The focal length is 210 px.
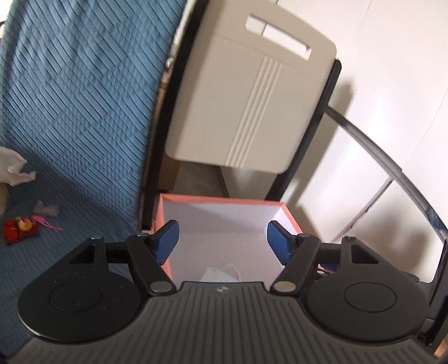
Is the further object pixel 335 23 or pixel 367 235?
pixel 335 23

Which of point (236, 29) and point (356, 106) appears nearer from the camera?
point (236, 29)

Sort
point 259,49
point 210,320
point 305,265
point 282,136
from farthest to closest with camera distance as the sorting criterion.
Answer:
1. point 282,136
2. point 259,49
3. point 305,265
4. point 210,320

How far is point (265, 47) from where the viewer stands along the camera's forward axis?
31.7 centimetres

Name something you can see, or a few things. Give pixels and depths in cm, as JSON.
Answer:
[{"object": "beige panel", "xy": [246, 98], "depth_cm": 36.5}, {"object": "blue quilted bedspread", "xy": [70, 112], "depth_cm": 28.0}, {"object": "pink-rimmed box", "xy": [224, 199], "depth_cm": 44.9}, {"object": "pale scrap", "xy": [46, 209], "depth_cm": 34.1}]

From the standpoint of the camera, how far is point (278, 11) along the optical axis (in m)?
0.28

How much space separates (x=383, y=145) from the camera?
0.39 metres

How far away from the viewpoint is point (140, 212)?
0.43 metres

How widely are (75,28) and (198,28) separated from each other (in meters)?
0.20

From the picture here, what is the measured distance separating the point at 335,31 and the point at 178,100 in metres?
0.63

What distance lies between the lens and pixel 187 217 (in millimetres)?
441

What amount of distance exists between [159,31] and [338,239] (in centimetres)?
57.8

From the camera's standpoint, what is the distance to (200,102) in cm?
34.3

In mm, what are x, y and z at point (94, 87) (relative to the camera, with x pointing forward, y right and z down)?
(273, -211, -143)

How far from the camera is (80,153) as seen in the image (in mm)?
327

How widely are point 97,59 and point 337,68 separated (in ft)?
1.54

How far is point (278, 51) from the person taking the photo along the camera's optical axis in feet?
1.07

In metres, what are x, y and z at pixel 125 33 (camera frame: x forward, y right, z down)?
(0.240, -0.150, -0.217)
